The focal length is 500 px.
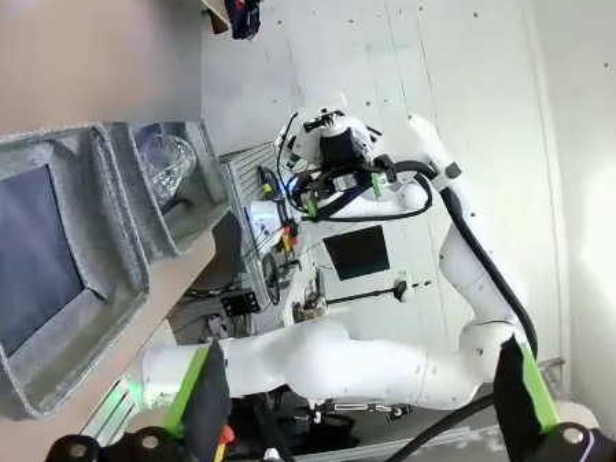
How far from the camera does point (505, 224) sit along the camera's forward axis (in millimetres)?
3388

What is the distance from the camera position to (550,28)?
271.6 cm

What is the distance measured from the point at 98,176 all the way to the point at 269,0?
10.011 feet

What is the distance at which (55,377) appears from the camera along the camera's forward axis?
1.391 feet

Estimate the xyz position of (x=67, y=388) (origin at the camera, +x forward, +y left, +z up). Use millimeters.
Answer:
(384, 209, -136)

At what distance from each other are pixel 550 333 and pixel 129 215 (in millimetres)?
3791

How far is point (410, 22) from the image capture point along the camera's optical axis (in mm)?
3122

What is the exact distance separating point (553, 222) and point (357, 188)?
3.112 meters

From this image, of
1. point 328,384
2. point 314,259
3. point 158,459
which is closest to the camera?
point 158,459

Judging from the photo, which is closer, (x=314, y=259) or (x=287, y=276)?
(x=287, y=276)

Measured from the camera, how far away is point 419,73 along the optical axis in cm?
320.7

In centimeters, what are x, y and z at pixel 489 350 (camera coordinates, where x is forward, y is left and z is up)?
(80.7, -31.1, -20.8)

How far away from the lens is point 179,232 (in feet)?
2.648

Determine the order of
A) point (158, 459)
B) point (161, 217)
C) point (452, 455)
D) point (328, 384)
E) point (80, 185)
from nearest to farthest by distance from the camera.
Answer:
point (158, 459) < point (80, 185) < point (161, 217) < point (328, 384) < point (452, 455)

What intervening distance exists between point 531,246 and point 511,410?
3.647 metres

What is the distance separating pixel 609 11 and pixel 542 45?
91.9cm

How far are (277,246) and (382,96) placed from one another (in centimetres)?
157.7

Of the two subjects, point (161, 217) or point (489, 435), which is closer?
point (161, 217)

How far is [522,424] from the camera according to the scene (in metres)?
0.106

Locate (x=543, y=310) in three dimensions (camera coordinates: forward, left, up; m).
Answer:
(3.534, -1.820, -0.623)

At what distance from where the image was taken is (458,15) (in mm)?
3065

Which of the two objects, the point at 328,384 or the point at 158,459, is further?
the point at 328,384

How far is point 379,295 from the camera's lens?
128.86 inches
